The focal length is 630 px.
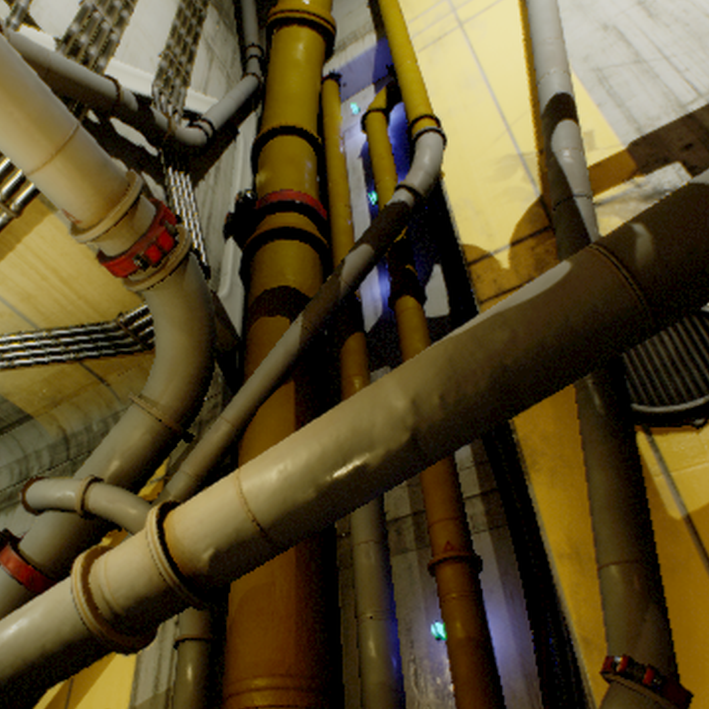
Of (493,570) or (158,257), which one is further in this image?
(158,257)

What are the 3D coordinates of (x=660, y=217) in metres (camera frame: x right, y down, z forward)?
(1.27, -0.56, 2.92)

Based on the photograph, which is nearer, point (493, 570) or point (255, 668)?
point (255, 668)

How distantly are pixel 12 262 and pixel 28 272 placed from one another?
142 millimetres

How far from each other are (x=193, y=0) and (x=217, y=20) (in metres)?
1.20

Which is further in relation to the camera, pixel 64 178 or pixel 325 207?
pixel 325 207

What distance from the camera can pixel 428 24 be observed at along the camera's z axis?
27.7 feet

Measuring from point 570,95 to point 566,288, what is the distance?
9.38 ft

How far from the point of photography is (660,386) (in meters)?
3.72

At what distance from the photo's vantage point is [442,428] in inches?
116

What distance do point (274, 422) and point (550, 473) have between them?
2035mm

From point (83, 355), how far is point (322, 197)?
12.1 ft

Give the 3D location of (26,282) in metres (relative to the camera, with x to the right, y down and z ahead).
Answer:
(-2.84, -0.61, 5.24)

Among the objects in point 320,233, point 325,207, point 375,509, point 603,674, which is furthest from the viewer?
point 325,207

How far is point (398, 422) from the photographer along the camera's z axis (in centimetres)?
294

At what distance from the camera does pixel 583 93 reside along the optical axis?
5.92m

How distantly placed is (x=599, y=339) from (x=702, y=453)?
1.07 meters

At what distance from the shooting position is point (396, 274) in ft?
18.6

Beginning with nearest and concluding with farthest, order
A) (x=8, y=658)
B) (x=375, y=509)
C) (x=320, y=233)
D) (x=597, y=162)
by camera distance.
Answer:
1. (x=8, y=658)
2. (x=375, y=509)
3. (x=597, y=162)
4. (x=320, y=233)

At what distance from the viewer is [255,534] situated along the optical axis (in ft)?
9.91

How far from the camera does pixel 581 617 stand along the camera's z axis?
3147 millimetres

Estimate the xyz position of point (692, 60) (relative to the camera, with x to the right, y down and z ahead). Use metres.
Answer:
(2.55, -2.22, 5.49)

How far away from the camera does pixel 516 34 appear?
23.4 ft
